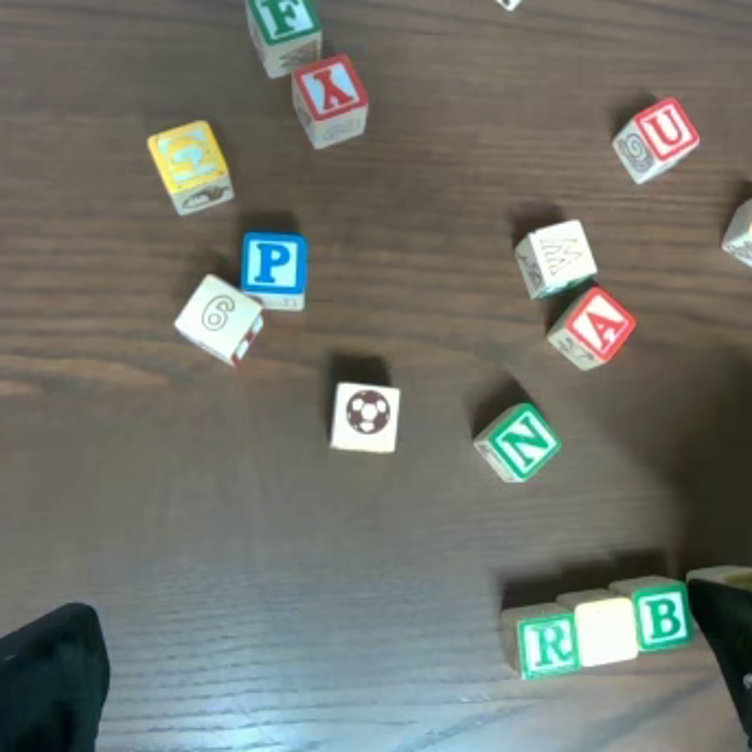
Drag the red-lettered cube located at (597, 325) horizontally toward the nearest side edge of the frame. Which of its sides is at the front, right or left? right
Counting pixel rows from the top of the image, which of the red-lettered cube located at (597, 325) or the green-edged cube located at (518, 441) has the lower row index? the red-lettered cube
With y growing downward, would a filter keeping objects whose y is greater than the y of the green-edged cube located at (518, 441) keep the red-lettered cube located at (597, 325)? no
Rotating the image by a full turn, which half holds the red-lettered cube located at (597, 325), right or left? right
